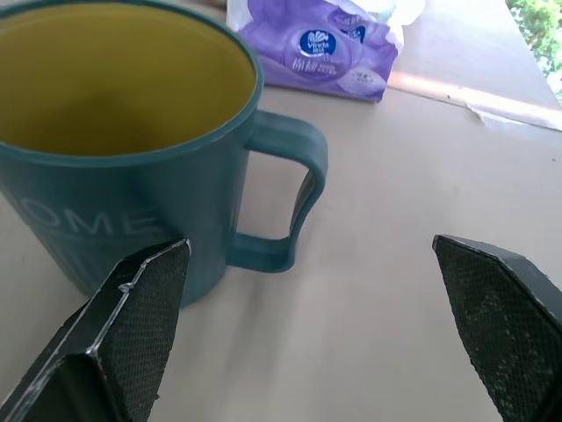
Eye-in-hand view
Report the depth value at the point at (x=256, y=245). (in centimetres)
15.5

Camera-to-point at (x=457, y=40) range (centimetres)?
37.2

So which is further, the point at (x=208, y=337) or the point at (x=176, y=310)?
point at (x=208, y=337)

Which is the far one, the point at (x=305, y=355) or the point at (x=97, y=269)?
point at (x=305, y=355)

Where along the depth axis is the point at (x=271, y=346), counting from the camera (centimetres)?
13.6

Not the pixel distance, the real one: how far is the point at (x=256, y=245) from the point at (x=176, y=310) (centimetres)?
7.2

